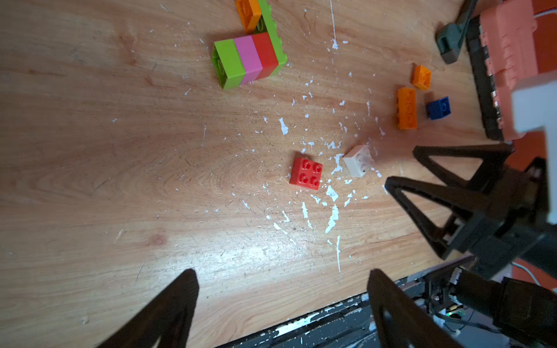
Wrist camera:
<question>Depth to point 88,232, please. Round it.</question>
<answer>approx. 0.17 meters</answer>
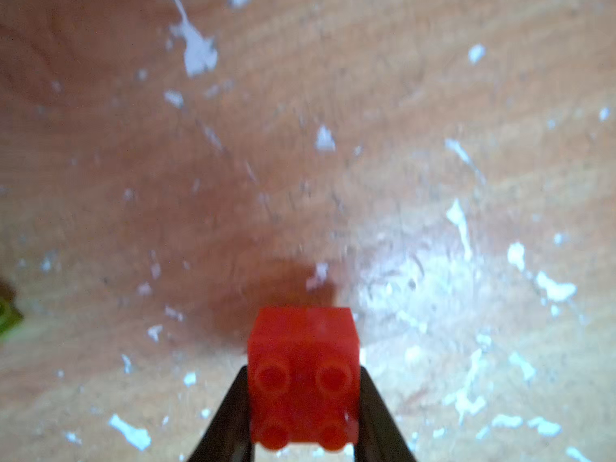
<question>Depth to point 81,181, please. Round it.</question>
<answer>approx. 0.09 meters</answer>
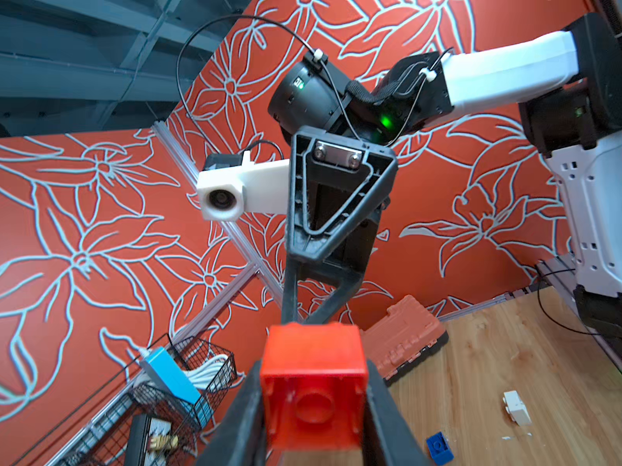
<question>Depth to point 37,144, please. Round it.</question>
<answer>approx. 0.56 meters</answer>
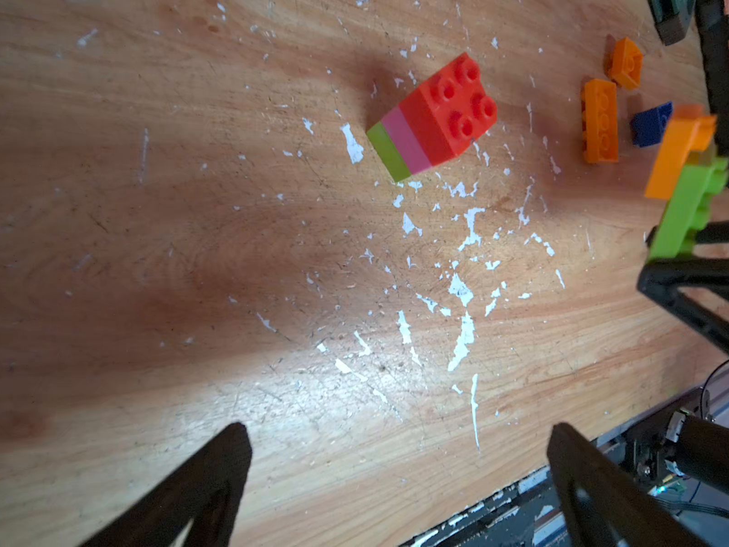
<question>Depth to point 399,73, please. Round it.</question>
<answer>approx. 0.18 meters</answer>
